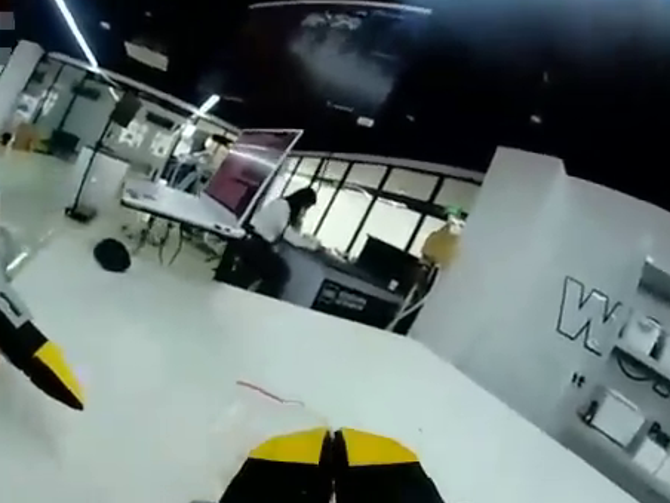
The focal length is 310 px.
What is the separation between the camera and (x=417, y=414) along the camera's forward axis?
0.498m

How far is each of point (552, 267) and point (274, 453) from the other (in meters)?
2.899

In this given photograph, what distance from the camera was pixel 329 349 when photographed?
2.090 feet

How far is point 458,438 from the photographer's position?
0.462 metres

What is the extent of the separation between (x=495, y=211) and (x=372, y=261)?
5.969ft

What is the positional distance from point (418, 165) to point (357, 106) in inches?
163.05

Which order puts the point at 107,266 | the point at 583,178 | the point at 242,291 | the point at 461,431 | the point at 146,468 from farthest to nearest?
1. the point at 583,178
2. the point at 242,291
3. the point at 461,431
4. the point at 107,266
5. the point at 146,468

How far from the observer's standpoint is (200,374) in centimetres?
32.9

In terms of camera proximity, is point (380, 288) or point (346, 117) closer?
point (346, 117)

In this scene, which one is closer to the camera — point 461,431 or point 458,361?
point 461,431

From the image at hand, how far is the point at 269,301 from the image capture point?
2.508 feet

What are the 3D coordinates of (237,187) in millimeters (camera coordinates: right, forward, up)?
(-225, 706, 153)

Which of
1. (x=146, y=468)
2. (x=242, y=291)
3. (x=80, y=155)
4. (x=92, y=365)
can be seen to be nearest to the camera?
(x=146, y=468)

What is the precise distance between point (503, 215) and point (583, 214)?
80.6cm

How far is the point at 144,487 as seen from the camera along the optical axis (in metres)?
0.144

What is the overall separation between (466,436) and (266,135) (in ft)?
2.638

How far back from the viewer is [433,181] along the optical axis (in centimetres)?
415.6

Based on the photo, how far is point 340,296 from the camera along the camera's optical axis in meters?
2.502

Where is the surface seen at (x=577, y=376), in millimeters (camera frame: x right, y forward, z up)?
(1940, 1802, -909)

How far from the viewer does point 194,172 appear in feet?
14.767

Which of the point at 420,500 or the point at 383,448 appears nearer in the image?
the point at 420,500

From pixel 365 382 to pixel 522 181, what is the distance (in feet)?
9.159

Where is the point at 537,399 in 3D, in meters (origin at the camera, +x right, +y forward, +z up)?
(1.659, 1.955, -1.138)
